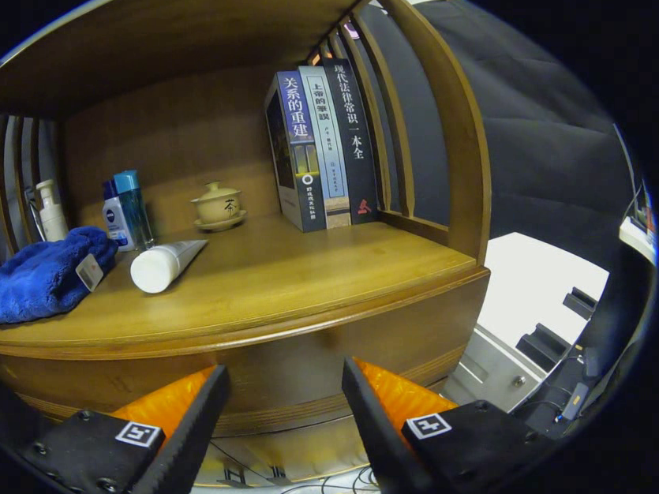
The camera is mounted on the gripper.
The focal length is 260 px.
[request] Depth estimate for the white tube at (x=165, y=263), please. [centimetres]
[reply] 17.6 centimetres
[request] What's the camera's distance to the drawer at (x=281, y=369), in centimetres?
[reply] 14.1 centimetres
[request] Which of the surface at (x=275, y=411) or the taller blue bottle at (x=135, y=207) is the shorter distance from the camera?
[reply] The surface at (x=275, y=411)
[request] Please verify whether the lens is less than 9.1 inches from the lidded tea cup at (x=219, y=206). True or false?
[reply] False
